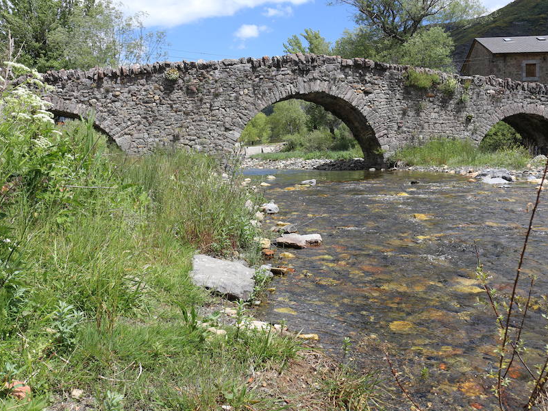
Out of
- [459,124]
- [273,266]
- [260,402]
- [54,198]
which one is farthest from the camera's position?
[459,124]

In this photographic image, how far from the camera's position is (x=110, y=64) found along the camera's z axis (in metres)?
25.4

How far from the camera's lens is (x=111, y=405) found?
4.93ft

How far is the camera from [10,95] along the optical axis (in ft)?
8.83

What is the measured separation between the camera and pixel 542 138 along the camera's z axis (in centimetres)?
1951

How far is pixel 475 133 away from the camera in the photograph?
16422mm

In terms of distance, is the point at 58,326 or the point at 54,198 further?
the point at 54,198

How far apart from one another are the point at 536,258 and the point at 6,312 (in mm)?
4188

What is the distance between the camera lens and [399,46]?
2862 cm

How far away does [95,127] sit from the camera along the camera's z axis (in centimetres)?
1232

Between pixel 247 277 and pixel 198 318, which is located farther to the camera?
pixel 247 277

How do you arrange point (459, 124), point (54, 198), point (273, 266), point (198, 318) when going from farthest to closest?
point (459, 124) > point (273, 266) > point (54, 198) > point (198, 318)

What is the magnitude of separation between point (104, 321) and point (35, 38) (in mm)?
29215

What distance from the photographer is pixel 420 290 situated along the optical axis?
331 cm

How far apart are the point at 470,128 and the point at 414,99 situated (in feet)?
9.00

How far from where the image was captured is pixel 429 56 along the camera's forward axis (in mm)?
26407

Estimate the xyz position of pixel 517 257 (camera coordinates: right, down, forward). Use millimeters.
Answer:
(2264, 487, 4017)

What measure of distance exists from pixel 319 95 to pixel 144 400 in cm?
1323

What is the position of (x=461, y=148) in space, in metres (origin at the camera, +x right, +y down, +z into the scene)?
(6.77, -2.04, 15.57)

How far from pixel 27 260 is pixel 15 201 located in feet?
1.68

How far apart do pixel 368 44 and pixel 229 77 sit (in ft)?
68.0

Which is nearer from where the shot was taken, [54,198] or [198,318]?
[198,318]

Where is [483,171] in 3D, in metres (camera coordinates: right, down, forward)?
(5.62, -0.91, 11.59)
